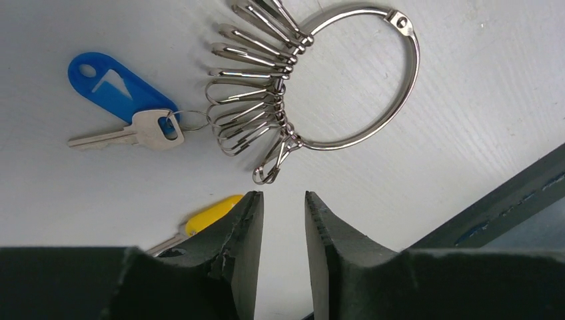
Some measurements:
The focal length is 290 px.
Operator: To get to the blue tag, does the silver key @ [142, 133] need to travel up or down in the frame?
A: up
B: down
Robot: A
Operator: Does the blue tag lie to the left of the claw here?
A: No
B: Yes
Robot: B
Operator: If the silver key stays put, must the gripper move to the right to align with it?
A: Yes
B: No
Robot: B
